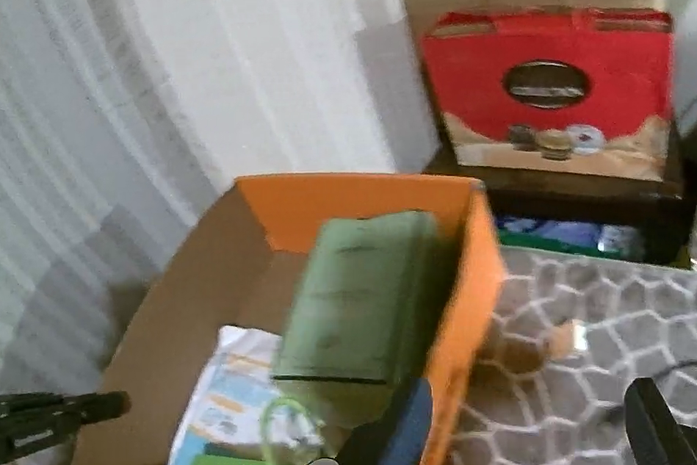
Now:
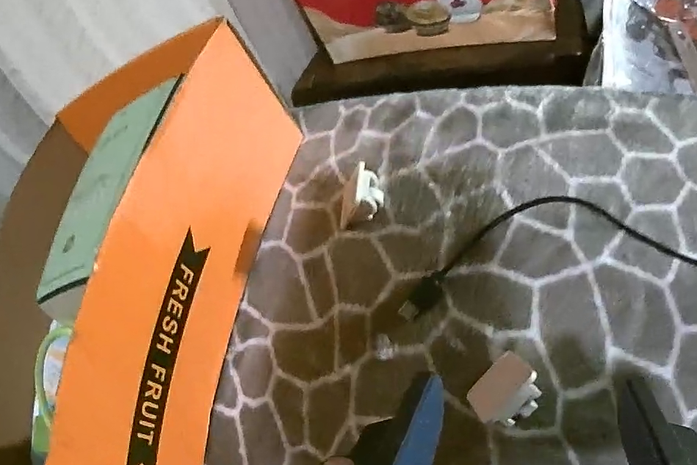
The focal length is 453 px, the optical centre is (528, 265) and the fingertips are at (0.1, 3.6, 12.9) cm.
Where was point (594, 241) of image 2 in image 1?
out of view
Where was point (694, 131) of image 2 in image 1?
out of view
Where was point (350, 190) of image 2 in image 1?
[565, 336]
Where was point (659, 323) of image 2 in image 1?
out of view
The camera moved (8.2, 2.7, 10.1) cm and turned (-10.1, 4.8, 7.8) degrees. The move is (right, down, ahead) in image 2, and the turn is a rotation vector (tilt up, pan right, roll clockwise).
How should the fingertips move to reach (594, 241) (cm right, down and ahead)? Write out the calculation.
Match in image 1: out of view, so can't triangulate
Depth: about 18.2 cm
Right of the camera = (x - centre x) * depth / focal length = (594 - 528) * 18.2 / 453 = 2.7 cm
Down from the camera = (y - centre y) * depth / focal length = (241 - 265) * 18.2 / 453 = -1.0 cm
Offset = (right, down, depth) - fingertips = (2.7, -1.0, 18.2) - (0.1, 3.6, 12.9) = (2.6, -4.6, 5.3) cm
Would the fingertips close on that exact spot? no
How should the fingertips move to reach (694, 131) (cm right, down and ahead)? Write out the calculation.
Match in image 1: out of view, so can't triangulate
Depth: about 20.3 cm
Right of the camera: about 8.1 cm
Down from the camera: about -6.5 cm
Offset = (right, down, depth) - fingertips = (8.1, -6.5, 20.3) - (0.1, 3.6, 12.9) = (8.0, -10.1, 7.4) cm
Would the fingertips close on that exact spot? no
